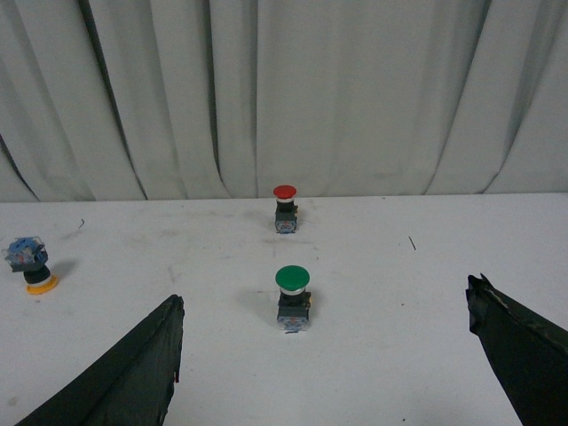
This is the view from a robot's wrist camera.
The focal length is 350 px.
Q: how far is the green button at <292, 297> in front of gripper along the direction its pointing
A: 8.7in
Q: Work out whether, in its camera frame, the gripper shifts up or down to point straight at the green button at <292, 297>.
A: Down
